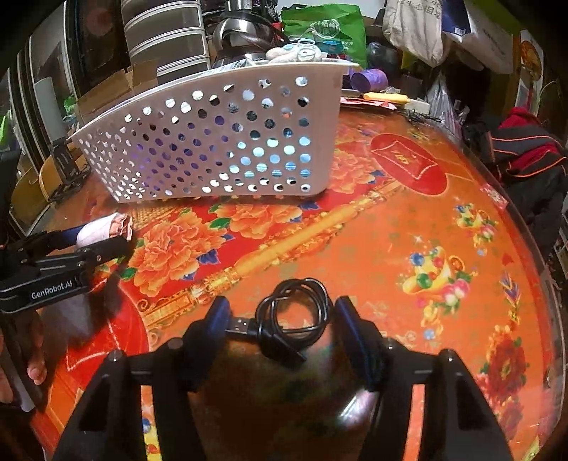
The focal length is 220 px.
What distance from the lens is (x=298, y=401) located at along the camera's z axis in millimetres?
98

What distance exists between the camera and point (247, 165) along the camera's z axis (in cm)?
16.5

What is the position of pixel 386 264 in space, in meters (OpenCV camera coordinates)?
(0.079, 0.016, 0.150)

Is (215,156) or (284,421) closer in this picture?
(284,421)

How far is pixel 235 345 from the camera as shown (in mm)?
122

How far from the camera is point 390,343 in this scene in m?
0.071

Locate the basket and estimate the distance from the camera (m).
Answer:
(213,142), 0.146 m

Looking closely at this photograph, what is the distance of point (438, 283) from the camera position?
0.133 m

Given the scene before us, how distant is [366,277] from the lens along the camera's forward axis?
144 mm

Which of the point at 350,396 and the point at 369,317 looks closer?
the point at 350,396

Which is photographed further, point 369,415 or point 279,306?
point 279,306

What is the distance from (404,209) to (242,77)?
7.03 inches

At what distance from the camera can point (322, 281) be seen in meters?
0.147

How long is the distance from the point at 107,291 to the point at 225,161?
0.528 ft

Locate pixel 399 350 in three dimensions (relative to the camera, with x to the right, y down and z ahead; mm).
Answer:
(45, 41, 67)

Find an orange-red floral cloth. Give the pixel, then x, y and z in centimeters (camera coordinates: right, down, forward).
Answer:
(391, 231), at (9.4, -1.1, 17.0)

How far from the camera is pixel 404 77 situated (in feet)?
1.261

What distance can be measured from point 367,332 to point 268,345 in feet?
0.187

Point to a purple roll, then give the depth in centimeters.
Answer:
(367, 79), 37.2 centimeters

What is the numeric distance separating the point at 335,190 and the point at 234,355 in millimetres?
172

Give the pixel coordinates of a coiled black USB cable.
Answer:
[291, 319]
